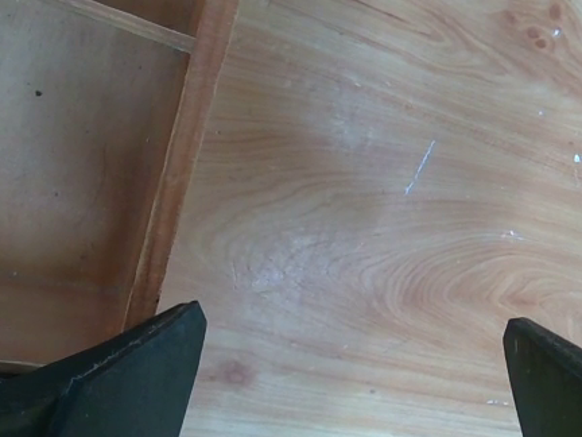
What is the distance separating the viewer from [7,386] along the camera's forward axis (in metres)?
0.091

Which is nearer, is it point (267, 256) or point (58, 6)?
point (58, 6)

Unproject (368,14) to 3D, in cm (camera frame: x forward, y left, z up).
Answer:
(17.0, -2.5, 6.5)

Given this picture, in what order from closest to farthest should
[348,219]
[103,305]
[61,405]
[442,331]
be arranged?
[61,405] < [103,305] < [348,219] < [442,331]

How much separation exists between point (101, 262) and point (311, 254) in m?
0.070

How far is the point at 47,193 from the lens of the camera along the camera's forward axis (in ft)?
0.532

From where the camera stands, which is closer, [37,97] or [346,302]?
[37,97]

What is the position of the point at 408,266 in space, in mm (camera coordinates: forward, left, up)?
(203, -46, -19)

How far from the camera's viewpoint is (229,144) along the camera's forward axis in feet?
0.569

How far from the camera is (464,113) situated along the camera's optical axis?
0.188 m

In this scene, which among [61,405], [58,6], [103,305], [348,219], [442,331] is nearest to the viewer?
[61,405]

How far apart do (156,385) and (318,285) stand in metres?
0.087

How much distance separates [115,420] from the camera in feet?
0.330

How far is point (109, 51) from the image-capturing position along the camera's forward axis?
0.155m

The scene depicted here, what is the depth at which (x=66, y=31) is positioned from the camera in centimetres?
15.1

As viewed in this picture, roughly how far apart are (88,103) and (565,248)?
19.2 centimetres

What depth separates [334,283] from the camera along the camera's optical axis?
0.198m

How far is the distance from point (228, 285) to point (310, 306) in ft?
0.107

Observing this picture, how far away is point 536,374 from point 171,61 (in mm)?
129

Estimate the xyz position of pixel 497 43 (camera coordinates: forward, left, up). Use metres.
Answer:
(0.182, -0.073, 0.061)

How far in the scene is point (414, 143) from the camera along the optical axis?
7.36 inches

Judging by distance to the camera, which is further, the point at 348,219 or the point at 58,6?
the point at 348,219
